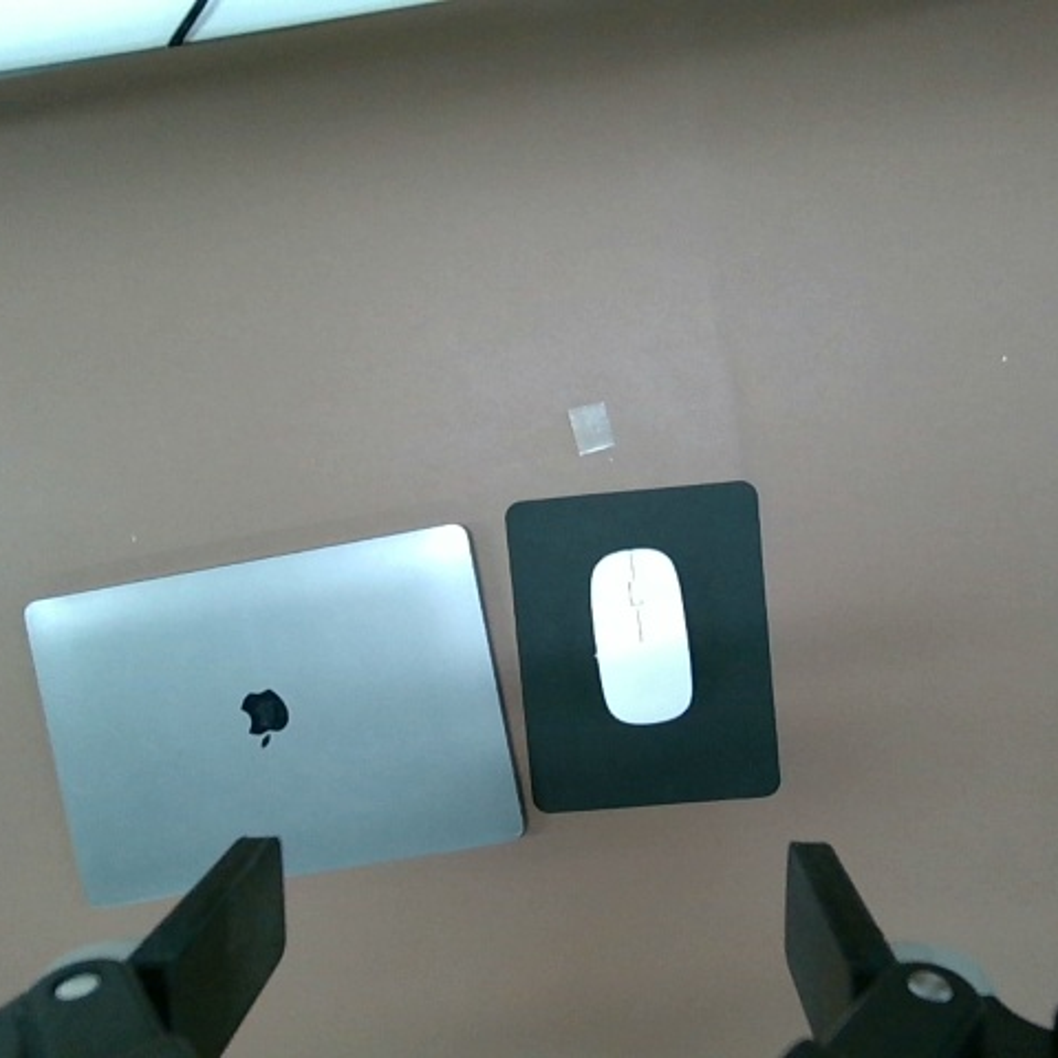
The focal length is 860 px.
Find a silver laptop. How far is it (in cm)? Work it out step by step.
Position in the image: (307, 695)
Edges: (56, 760), (494, 680)
Size in the image = √((494 − 56)² + (760 − 680)²) = 445 px
Actual size ≈ 30.1 cm
Distance = focal length × actual size ÷ size in the image = 860 × 30.1 ÷ 445 = 58.2 cm
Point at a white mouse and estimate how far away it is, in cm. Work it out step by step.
Position in the image: (635, 594)
Edges: (631, 549), (650, 723)
Size in the image = √((650 − 631)² + (723 − 549)²) = 175 px
Actual size ≈ 11.1 cm
Distance = focal length × actual size ÷ size in the image = 860 × 11.1 ÷ 175 = 54.5 cm
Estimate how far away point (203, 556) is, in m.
0.568
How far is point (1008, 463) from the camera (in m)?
0.543
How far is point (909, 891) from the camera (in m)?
0.561
